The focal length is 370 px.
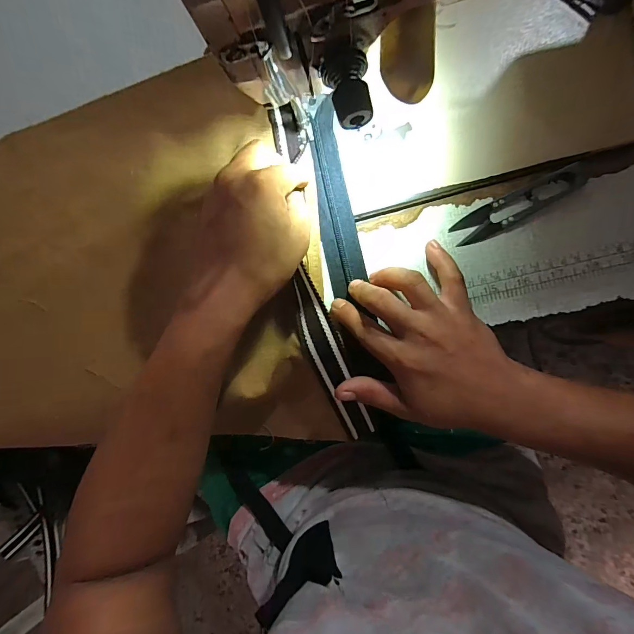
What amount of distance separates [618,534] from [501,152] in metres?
1.15

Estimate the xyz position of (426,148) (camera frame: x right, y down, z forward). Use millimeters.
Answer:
(90, -139, 303)

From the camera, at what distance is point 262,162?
262mm

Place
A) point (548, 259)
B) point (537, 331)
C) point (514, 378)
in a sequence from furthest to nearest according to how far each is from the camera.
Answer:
point (537, 331)
point (548, 259)
point (514, 378)

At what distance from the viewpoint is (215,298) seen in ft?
0.76

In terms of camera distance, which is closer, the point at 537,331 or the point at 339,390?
the point at 339,390

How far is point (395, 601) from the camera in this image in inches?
10.04

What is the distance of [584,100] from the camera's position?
0.29 meters

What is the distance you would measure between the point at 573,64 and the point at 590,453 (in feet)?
0.97

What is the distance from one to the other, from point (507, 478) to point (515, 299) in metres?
0.23

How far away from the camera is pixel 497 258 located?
29.2cm

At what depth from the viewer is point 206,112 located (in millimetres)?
321

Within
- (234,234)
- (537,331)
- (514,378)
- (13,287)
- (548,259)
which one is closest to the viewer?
(234,234)

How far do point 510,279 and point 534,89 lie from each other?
0.15 m

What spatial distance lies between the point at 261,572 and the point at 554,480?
0.91 m

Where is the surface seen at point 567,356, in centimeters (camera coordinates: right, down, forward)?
(64.9, 10.2, 95.1)

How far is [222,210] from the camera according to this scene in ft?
0.77

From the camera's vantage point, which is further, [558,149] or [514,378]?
[558,149]

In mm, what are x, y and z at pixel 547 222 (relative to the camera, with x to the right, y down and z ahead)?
(180, -74, 286)

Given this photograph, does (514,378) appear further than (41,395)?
No

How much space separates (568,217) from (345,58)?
0.704 ft

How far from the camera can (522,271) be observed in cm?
29.0

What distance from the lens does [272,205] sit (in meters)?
0.23
